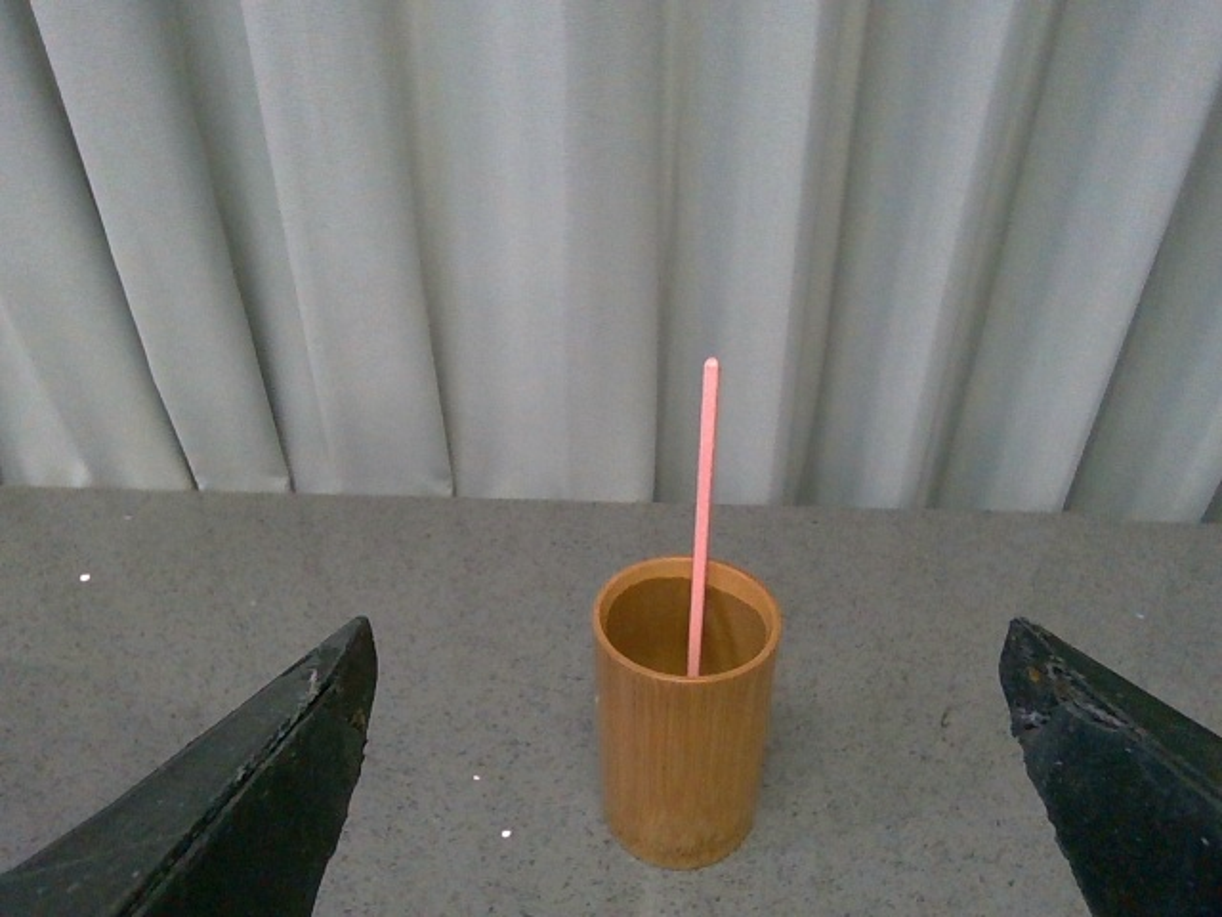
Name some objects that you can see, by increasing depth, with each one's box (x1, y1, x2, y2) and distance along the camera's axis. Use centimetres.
brown cup: [592, 556, 781, 869]; 32.4 cm
pink straw: [687, 357, 720, 676]; 35.5 cm
gray curtain: [0, 0, 1222, 520]; 54.8 cm

